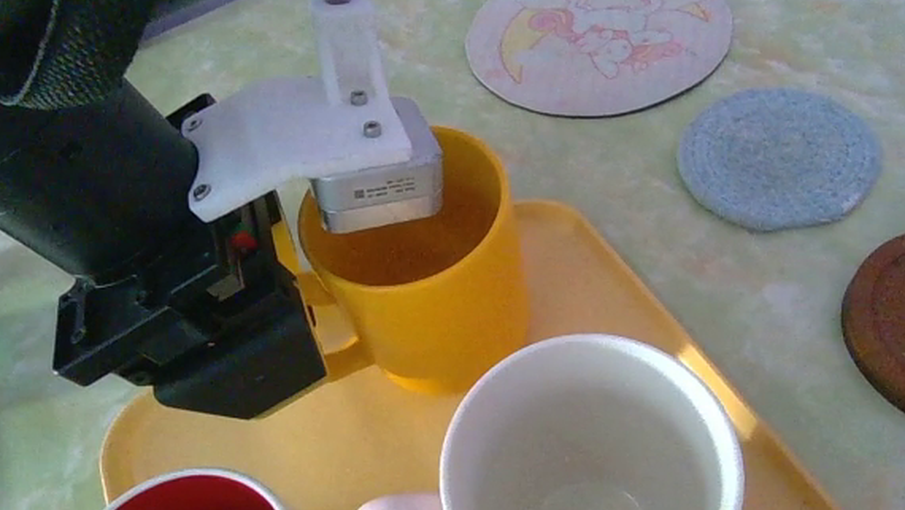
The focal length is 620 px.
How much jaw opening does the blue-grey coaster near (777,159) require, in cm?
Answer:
10.7 cm.
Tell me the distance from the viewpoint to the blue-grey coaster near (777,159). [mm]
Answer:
340 mm.
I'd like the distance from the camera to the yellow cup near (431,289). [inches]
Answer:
8.4 in.
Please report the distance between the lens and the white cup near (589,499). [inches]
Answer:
10.1 in.
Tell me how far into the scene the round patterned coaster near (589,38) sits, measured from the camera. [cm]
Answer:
42.3 cm.
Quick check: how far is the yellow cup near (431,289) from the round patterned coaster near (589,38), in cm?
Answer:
29.7 cm.
